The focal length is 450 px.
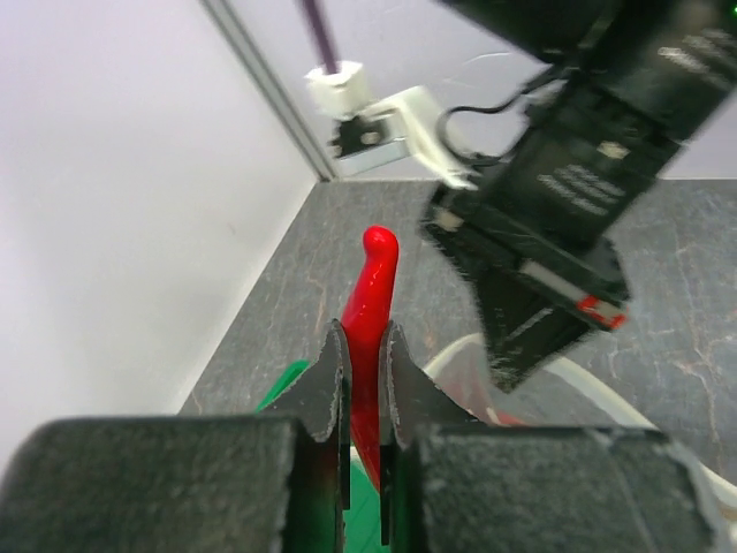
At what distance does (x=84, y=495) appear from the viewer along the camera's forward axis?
31 mm

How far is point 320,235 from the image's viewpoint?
0.750m

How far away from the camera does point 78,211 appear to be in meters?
0.529

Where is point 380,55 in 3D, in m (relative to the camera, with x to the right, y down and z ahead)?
(0.007, -0.302, 0.610)

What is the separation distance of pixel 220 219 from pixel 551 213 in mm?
596

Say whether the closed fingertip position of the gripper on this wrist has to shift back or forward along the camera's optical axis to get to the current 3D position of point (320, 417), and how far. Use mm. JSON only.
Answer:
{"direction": "back", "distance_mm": 73}

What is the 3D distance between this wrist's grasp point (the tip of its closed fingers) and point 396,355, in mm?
38

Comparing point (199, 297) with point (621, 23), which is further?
point (199, 297)

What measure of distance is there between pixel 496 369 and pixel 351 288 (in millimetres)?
408

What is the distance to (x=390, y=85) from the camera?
647mm

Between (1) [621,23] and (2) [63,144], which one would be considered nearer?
(1) [621,23]

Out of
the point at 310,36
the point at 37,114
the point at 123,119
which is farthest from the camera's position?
the point at 310,36

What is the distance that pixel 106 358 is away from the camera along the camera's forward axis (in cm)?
57.3

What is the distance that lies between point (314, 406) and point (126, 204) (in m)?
0.592

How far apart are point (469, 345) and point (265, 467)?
24.3cm

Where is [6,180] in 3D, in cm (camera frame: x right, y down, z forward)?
(-38.8, -10.3, 46.9)

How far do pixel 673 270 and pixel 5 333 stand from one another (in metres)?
0.721

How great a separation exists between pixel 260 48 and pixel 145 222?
317mm

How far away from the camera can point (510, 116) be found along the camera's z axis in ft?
1.988

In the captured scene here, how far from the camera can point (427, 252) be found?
63.1cm

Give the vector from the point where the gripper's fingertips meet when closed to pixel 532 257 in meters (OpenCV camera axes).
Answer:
(0.069, -0.028, 0.044)

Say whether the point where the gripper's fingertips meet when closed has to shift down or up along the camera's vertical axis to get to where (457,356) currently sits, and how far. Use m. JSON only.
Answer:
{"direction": "down", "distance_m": 0.028}

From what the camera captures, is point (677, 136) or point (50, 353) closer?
point (677, 136)

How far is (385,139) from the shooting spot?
0.668 ft

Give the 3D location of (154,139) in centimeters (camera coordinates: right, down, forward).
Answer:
(-29.3, -18.4, 59.6)

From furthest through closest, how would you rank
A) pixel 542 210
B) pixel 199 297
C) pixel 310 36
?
pixel 199 297 > pixel 310 36 > pixel 542 210

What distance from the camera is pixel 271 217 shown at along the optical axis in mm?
782
